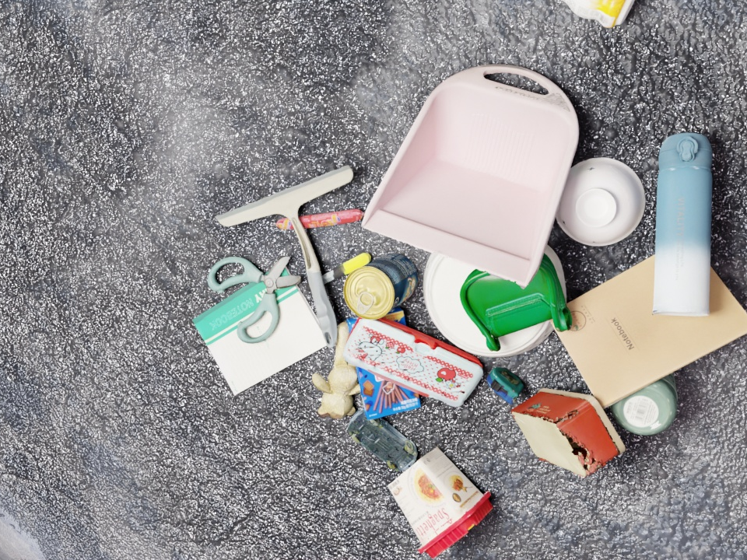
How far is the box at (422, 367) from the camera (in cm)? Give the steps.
Opposite edges: (350, 332), (476, 386)
True span ≈ 20.0 cm
Span in pixels = √((476 − 350)² + (386 − 332)²) = 137 px
Focal length ≈ 710 px
Depth = focal length × true span ÷ span in pixels = 710 × 20.0 ÷ 137 = 103.6 cm
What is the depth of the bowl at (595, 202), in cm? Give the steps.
Opposite edges: (559, 202), (645, 201)
True span ≈ 11.1 cm
Span in pixels = √((645 − 559)² + (202 − 201)²) = 86 px
Depth = focal length × true span ÷ span in pixels = 710 × 11.1 ÷ 86 = 91.6 cm
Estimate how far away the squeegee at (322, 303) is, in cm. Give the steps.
Opposite edges: (330, 171), (330, 347)
True span ≈ 26.5 cm
Span in pixels = 347 − 171 = 176 px
Depth = focal length × true span ÷ span in pixels = 710 × 26.5 ÷ 176 = 106.9 cm
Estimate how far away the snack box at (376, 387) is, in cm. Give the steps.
Opposite edges: (390, 312), (408, 411)
True span ≈ 15.3 cm
Span in pixels = √((408 − 390)² + (411 − 312)²) = 101 px
Depth = focal length × true span ÷ span in pixels = 710 × 15.3 ÷ 101 = 107.6 cm
